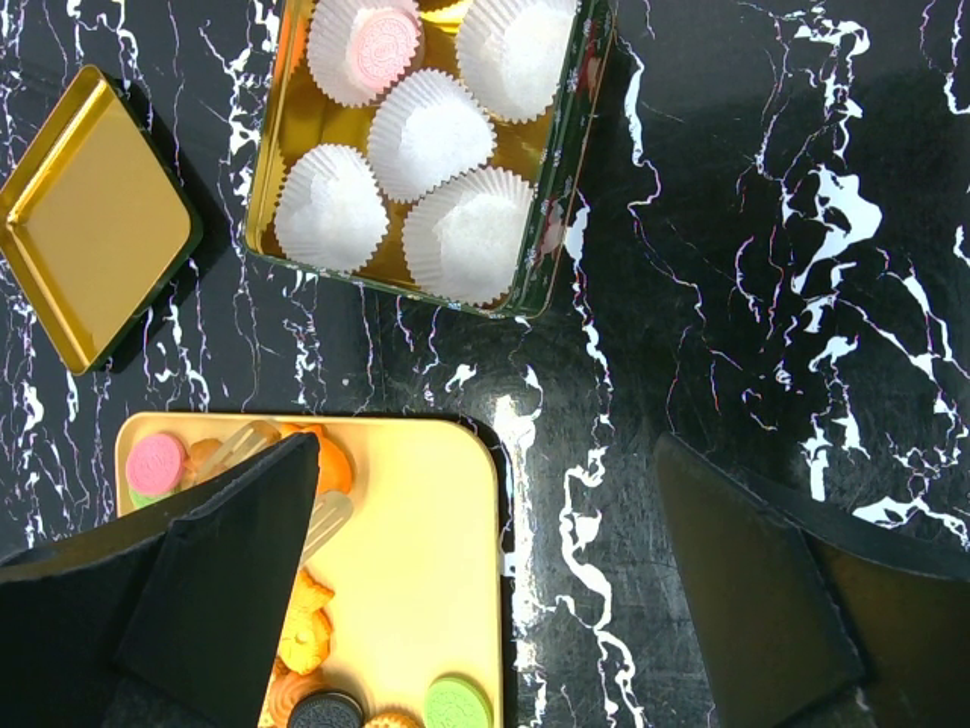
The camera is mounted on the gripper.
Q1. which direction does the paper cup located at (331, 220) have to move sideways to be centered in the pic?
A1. Right

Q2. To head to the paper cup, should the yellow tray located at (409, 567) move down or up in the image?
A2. Up

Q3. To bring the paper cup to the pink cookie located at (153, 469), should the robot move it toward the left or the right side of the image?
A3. Left

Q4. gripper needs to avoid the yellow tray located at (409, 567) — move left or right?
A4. Right

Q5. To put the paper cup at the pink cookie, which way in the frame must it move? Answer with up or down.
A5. Down

